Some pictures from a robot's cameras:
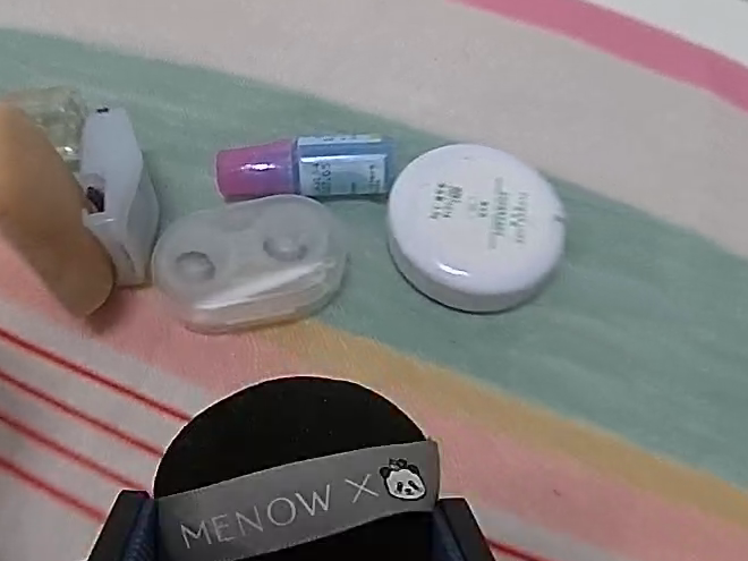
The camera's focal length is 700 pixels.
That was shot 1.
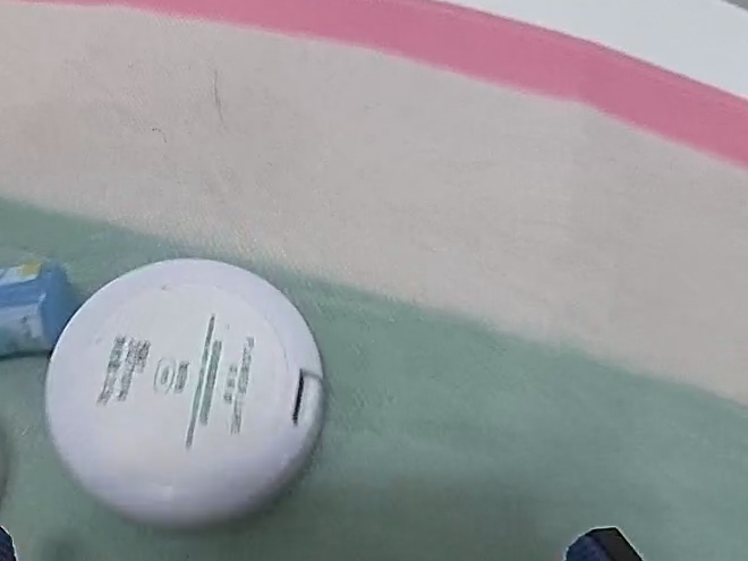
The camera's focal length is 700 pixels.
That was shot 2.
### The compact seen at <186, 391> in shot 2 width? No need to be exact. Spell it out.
Six centimetres.

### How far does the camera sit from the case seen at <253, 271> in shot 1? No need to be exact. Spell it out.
Twenty centimetres.

